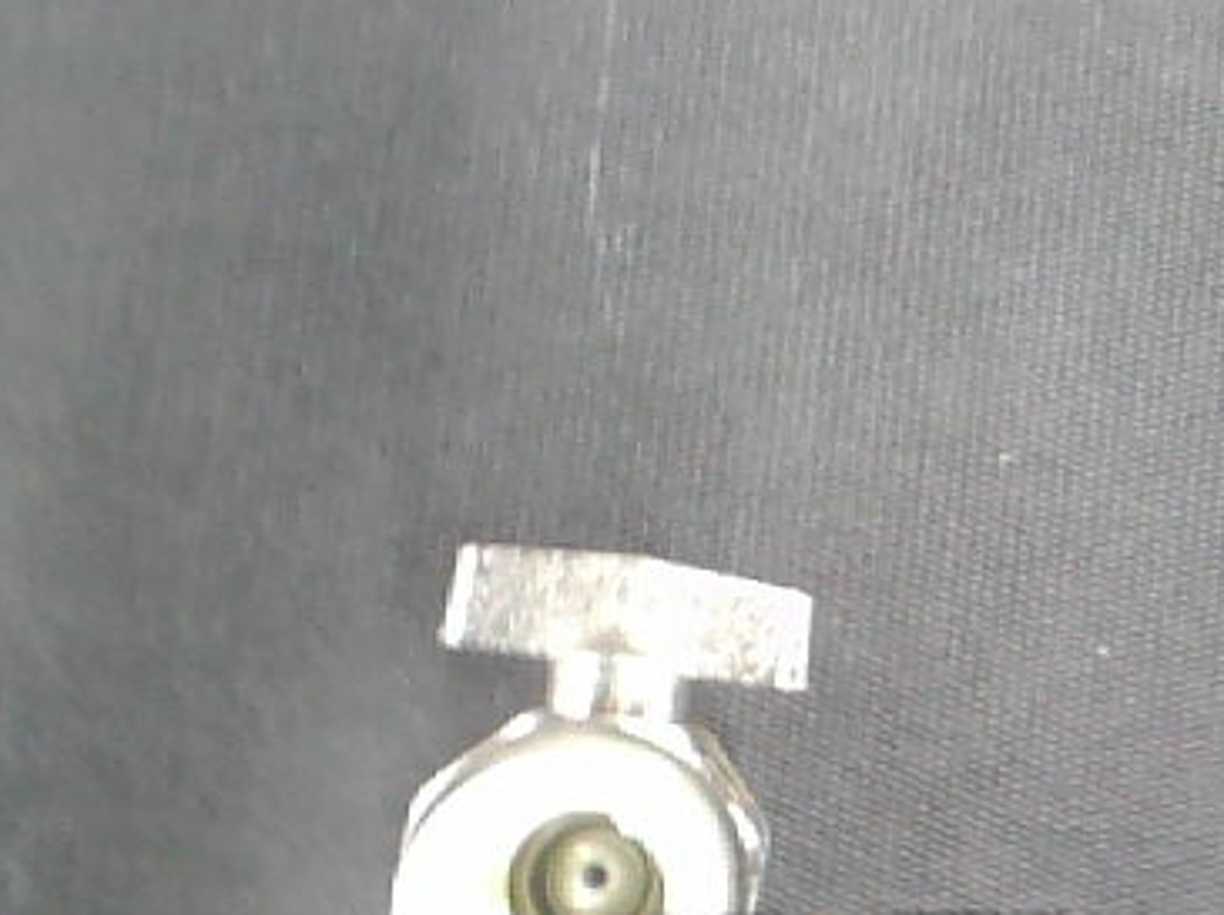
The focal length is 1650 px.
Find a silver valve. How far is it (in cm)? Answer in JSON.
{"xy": [601, 816], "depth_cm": 18.8}
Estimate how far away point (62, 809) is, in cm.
26.3
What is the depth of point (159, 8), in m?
0.268
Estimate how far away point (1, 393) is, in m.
0.263
